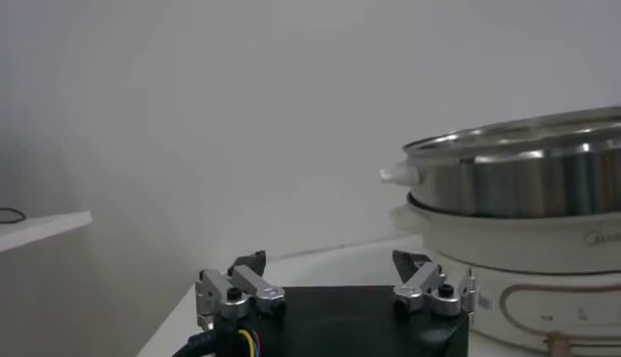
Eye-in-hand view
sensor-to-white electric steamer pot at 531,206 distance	28.8 centimetres
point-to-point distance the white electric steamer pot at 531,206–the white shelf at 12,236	57.5 centimetres
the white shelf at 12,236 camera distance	38.8 centimetres
